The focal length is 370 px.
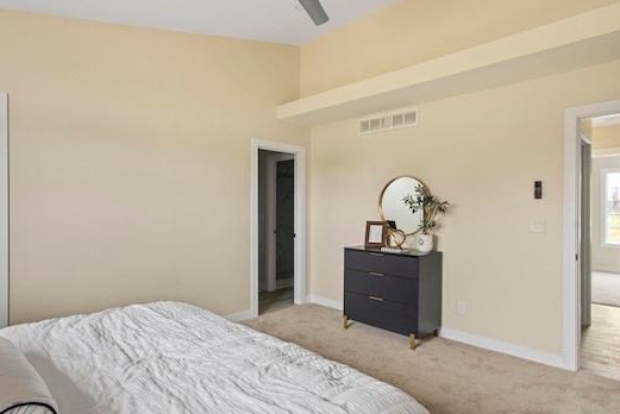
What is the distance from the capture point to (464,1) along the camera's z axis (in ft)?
11.0

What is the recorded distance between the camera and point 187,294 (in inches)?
149

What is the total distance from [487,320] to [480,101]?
2.02 metres

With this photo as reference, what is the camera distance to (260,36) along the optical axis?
4161 mm

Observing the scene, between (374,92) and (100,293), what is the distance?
9.97ft

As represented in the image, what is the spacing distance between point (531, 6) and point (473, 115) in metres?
0.94

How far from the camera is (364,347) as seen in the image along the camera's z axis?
3357mm

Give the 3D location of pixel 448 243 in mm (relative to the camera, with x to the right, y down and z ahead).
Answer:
(1369, 359, 3663)

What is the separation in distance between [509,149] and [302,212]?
2538 mm

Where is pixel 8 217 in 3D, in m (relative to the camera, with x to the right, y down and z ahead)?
(-2.24, 0.08, 2.84)

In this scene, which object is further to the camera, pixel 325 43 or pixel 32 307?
pixel 325 43

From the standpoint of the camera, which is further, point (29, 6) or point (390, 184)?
point (390, 184)

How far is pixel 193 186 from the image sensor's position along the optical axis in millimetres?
3836

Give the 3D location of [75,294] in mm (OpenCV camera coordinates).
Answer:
(-1943, 726, 3140)

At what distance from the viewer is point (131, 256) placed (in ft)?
11.3

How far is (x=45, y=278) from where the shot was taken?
9.88 feet

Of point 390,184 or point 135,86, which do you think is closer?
point 135,86

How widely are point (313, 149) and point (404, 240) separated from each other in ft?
6.05

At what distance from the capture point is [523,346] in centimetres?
316

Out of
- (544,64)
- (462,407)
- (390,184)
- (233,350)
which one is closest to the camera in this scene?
(233,350)

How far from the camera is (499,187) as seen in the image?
11.0 feet

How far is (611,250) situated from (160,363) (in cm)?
852

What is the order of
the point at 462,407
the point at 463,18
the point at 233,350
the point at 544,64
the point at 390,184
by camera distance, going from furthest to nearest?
the point at 390,184 > the point at 463,18 > the point at 544,64 > the point at 462,407 > the point at 233,350
